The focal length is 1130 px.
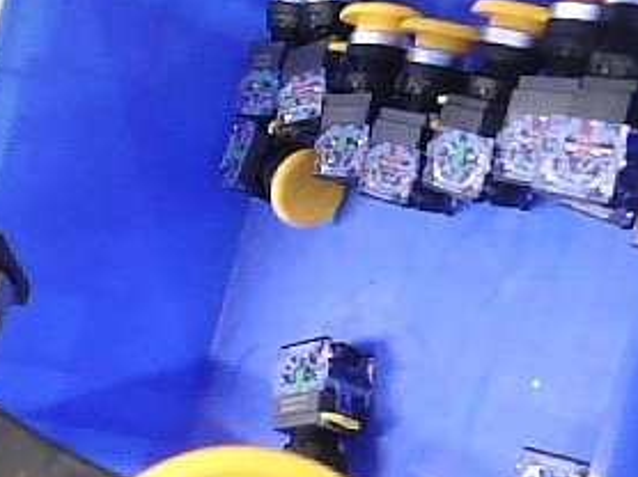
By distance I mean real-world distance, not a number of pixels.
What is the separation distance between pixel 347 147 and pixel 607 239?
0.440 ft

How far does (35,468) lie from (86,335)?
15.67 inches

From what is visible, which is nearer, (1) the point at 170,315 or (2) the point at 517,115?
(2) the point at 517,115

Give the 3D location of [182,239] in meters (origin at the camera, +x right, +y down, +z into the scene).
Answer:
(-0.072, 0.000, 0.597)

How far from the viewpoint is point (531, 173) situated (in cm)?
41.1

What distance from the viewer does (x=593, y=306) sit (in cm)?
40.2

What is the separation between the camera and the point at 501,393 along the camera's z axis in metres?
0.43

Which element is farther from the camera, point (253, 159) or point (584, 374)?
point (253, 159)

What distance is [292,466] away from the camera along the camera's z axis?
0.390ft

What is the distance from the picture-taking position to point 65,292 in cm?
56.3

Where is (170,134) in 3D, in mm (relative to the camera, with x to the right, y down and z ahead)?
(-77, -54, 588)

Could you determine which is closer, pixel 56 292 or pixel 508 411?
pixel 508 411

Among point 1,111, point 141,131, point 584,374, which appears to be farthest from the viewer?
point 141,131

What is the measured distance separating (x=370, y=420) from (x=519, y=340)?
8.6 centimetres

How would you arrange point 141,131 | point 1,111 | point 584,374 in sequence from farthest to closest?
point 141,131
point 1,111
point 584,374

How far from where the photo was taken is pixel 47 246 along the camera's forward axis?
0.56m

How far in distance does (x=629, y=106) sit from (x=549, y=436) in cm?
11.5

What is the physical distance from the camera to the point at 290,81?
545 millimetres

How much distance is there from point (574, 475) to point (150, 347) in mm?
281

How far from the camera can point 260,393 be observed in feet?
1.82

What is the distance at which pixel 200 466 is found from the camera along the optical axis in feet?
0.39

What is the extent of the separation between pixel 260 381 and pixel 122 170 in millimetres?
129

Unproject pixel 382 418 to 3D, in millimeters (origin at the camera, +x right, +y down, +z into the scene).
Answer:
(27, 76, 477)
